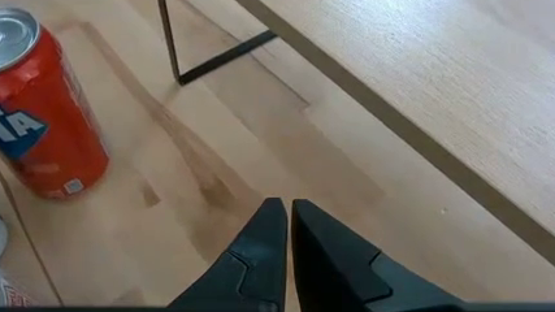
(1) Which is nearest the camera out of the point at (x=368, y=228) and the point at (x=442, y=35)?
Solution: the point at (x=442, y=35)
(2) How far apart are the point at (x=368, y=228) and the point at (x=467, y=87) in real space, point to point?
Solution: approx. 146 millimeters
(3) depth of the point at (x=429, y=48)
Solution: approx. 186 millimeters
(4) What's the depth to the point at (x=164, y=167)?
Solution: approx. 317 millimeters
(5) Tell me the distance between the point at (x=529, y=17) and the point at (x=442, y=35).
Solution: approx. 46 millimeters
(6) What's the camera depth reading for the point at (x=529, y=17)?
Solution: approx. 201 millimeters
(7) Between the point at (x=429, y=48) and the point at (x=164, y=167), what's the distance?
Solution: approx. 208 millimeters
